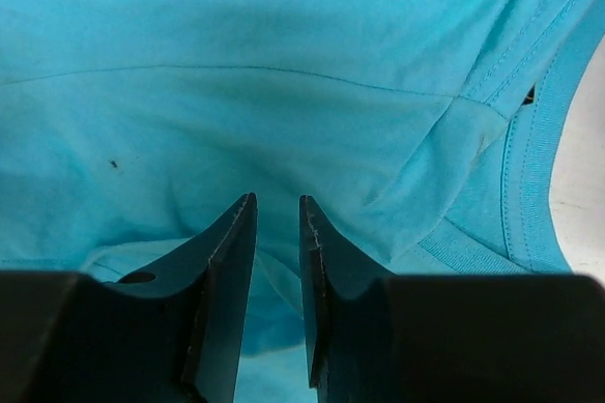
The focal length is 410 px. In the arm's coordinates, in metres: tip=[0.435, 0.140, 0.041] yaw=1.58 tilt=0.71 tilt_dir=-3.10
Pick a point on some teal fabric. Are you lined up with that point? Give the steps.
Teal fabric: at (167, 61)
Spot straight below the gripper: (278, 195)
Offset right in the picture ≈ -0.043 m
Offset up in the picture ≈ 0.051 m
Picture right, in the arm's axes = (cos(yaw), sin(yaw)) = (cos(1.58), sin(1.58)) = (-0.009, 1.000)
Picture up, in the arm's axes = (-sin(yaw), cos(yaw)) = (-1.000, -0.009)
Move = offset right · picture right + offset up · picture up = -0.043 · (-0.009, 1.000) + 0.051 · (-1.000, -0.009) = (-0.051, -0.043) m
New position = tip + move = (0.435, 0.140) + (-0.051, -0.043) = (0.384, 0.097) m
Distance to move = √((-0.051)² + (-0.043)²) = 0.067 m
Lined up (within 0.02 m)? 0.067 ≥ 0.02, so no
